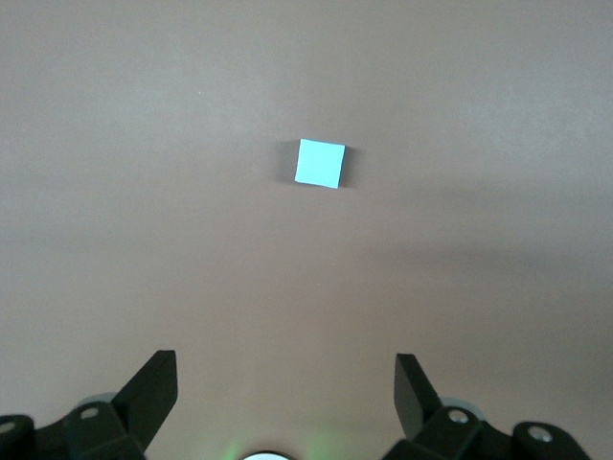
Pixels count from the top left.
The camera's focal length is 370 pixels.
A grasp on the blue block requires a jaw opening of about 2.3 inches.
